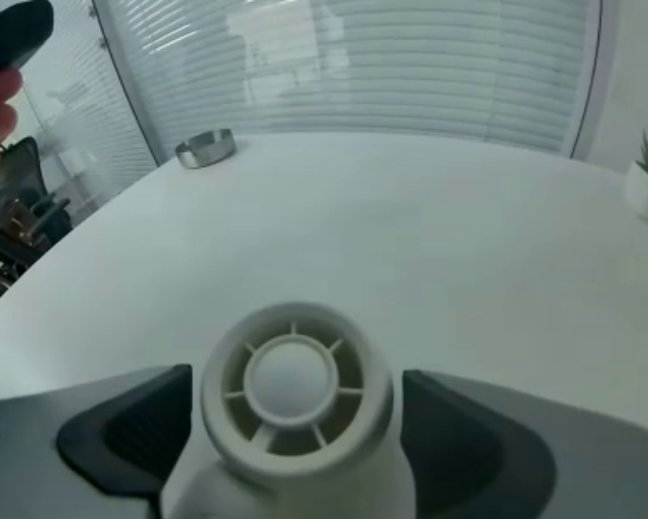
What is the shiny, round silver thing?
It is a shallow metal dish that looks like an ashtray.

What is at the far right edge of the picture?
It is a green plant in a white pot, only partly in view.

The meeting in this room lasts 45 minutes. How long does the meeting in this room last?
The meeting lasts 45 minutes.

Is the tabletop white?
Yes, the tabletop is white.

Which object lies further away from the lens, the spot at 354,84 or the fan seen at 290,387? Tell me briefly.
The spot at 354,84 lies farther out.

